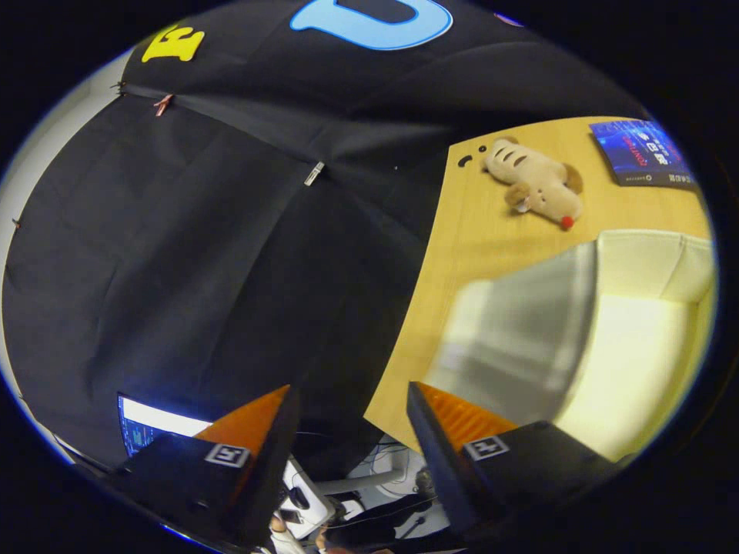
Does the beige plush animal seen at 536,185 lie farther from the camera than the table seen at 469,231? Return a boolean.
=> False
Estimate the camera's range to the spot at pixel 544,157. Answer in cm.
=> Approximately 30.6 cm
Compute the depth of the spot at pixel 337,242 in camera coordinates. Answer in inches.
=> Approximately 32.7 in
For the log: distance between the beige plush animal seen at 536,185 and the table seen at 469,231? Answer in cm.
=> Approximately 18.7 cm
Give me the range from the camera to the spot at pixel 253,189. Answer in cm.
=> Approximately 68.2 cm
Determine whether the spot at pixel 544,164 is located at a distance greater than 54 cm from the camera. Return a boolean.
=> False
